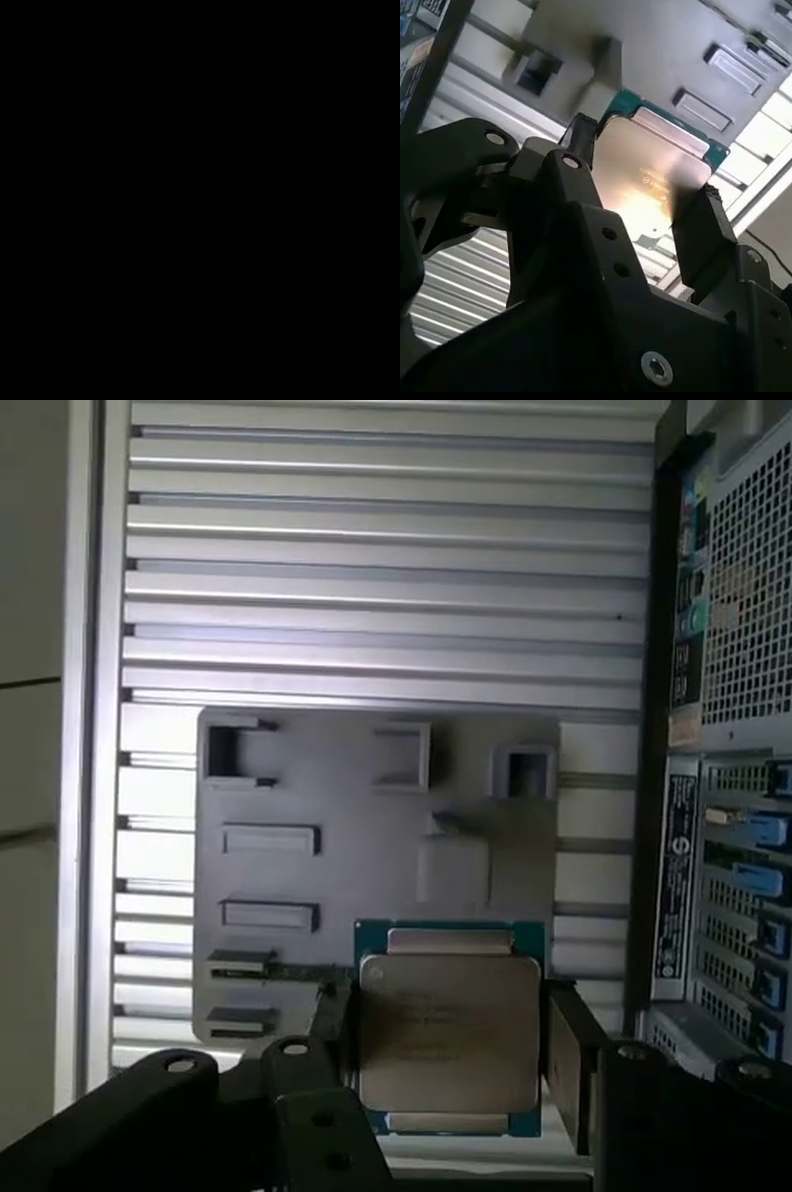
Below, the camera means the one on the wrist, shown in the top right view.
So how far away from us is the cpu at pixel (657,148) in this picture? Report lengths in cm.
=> 13.6 cm
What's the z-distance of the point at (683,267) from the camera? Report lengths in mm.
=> 136 mm
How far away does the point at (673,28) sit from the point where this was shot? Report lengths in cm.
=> 34.1 cm
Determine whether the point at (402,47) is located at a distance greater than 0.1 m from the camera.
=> yes
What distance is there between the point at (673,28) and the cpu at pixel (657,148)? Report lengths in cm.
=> 24.5 cm
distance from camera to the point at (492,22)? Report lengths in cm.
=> 35.2 cm
